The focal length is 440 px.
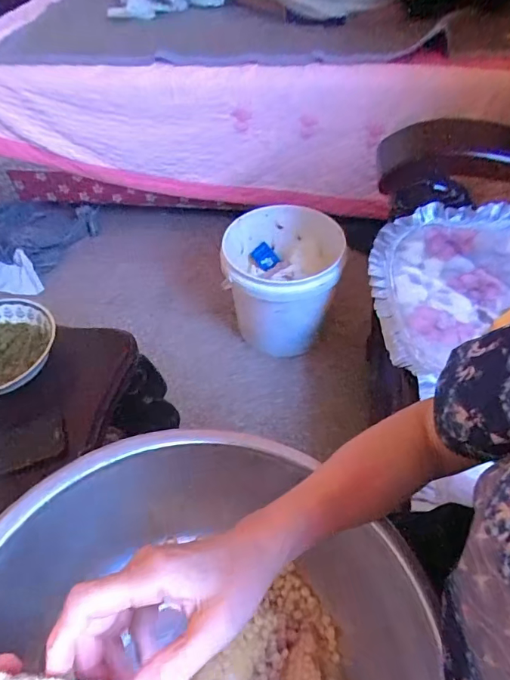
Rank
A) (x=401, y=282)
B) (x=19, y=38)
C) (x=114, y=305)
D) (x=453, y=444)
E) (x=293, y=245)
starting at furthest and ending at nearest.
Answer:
1. (x=19, y=38)
2. (x=114, y=305)
3. (x=293, y=245)
4. (x=401, y=282)
5. (x=453, y=444)

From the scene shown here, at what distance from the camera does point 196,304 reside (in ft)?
4.528

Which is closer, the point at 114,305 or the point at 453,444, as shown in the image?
the point at 453,444

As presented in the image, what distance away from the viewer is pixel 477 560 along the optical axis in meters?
0.250

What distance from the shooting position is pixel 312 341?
1.277 meters

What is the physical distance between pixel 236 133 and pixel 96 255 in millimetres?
619

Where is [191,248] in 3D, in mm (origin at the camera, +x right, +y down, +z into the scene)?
(-210, -297, 1515)

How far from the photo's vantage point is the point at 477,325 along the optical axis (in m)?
0.821

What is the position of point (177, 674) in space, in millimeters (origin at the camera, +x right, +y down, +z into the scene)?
(-42, 181, 226)

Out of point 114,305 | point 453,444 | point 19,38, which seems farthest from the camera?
point 19,38

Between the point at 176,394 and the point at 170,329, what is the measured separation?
0.828 feet

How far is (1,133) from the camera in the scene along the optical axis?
4.835 feet

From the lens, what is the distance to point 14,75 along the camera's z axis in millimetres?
1361

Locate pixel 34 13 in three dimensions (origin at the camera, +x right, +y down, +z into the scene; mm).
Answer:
(-727, -1071, 1584)

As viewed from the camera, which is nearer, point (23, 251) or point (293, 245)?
point (293, 245)

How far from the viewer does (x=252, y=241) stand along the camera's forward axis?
3.966 feet

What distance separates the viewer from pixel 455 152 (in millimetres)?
812

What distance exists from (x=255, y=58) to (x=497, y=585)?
1420 mm

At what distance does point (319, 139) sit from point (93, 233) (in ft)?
2.732

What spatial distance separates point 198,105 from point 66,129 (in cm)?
44.3

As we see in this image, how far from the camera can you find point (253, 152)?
1.393 meters

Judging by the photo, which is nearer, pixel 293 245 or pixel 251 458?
pixel 251 458

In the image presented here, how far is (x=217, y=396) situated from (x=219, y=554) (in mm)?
862
